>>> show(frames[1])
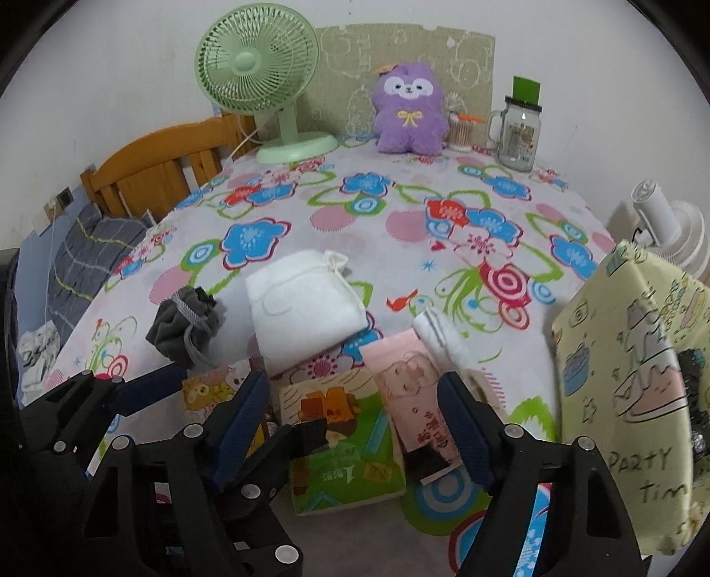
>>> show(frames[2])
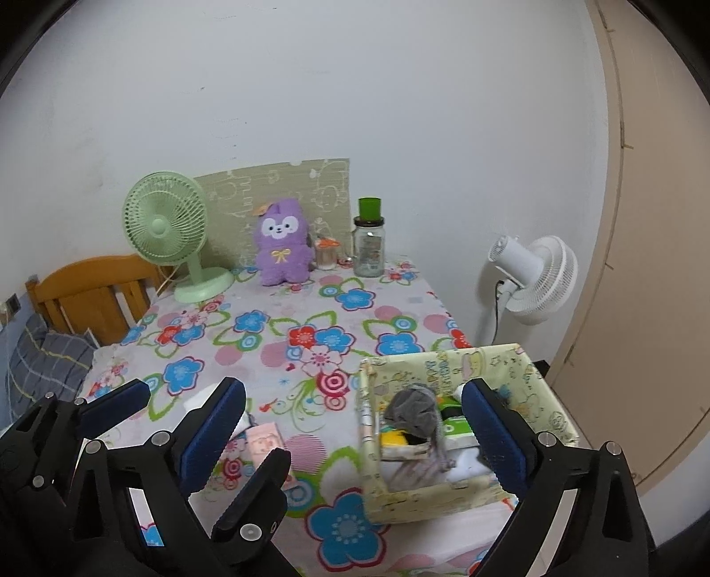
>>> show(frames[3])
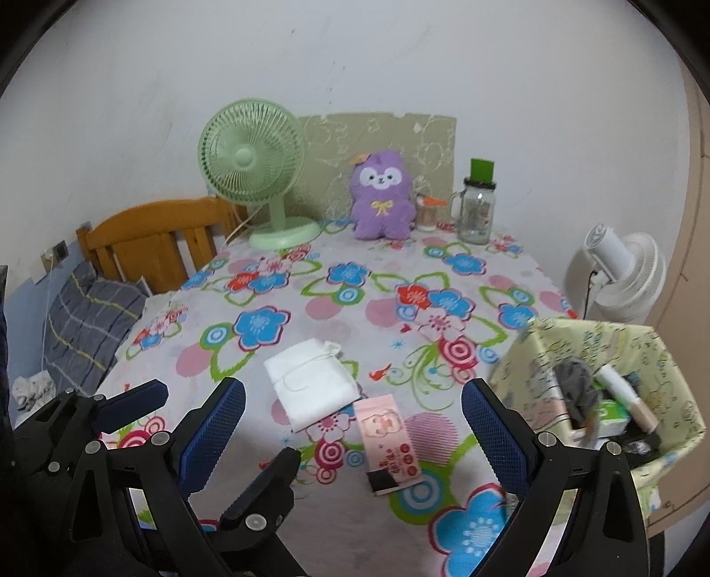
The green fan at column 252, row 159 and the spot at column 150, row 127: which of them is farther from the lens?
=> spot at column 150, row 127
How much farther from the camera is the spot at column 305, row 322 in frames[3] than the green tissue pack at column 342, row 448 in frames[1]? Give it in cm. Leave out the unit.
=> 24.3
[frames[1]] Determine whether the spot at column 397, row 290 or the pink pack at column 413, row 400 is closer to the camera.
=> pink pack at column 413, row 400
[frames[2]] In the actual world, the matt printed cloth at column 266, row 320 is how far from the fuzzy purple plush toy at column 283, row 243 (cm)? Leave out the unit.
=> 20.2
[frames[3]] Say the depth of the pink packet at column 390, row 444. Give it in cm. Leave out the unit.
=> 20.8
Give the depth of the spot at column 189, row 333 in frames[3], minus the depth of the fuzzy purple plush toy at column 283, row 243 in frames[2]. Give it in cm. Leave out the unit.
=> -27.1
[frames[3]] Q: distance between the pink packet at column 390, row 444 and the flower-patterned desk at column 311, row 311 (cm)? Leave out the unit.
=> 22.1
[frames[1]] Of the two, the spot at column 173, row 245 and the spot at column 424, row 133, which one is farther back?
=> spot at column 424, row 133
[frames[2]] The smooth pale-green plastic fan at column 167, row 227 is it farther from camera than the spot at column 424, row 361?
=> yes
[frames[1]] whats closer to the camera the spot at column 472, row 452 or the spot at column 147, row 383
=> spot at column 472, row 452
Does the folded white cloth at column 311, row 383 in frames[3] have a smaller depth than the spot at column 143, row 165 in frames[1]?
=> yes
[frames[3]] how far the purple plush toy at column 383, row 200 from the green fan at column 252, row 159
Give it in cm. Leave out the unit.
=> 27.5
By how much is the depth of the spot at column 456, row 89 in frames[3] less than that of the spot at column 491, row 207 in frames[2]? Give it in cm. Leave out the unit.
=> 27.8
